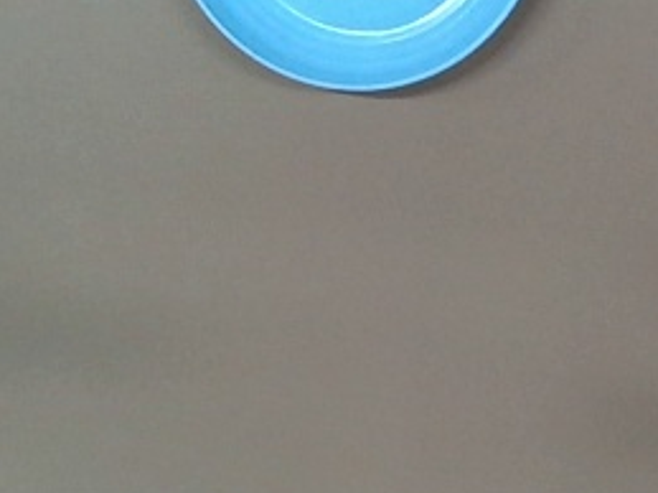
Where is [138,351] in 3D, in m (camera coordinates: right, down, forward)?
(-0.112, 0.063, 0.616)

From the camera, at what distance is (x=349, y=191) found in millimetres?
566

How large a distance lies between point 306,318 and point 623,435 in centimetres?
20.1

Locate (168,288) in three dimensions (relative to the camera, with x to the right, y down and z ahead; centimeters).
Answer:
(-9.2, 2.5, 60.2)

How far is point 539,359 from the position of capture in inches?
22.26

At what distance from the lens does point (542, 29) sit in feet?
1.713

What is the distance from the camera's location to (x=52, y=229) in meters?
0.608

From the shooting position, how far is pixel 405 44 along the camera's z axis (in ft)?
1.731

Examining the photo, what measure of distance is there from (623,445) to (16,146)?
0.395 m

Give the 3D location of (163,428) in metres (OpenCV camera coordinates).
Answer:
(-0.098, 0.111, 0.625)

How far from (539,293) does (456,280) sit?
0.049 metres

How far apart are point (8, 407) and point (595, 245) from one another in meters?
0.372

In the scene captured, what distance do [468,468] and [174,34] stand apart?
305mm

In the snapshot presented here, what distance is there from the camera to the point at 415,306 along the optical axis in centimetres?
57.3

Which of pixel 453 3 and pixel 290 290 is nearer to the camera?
pixel 453 3

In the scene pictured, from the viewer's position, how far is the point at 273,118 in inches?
22.24

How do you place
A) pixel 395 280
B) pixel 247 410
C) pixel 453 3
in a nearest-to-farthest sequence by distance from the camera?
pixel 453 3 → pixel 395 280 → pixel 247 410

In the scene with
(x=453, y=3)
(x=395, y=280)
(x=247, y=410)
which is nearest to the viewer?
(x=453, y=3)

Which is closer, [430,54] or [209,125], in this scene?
[430,54]

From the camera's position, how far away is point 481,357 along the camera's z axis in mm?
572

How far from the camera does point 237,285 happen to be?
59.3 centimetres

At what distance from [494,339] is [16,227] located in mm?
288

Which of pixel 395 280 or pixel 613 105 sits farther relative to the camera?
pixel 395 280
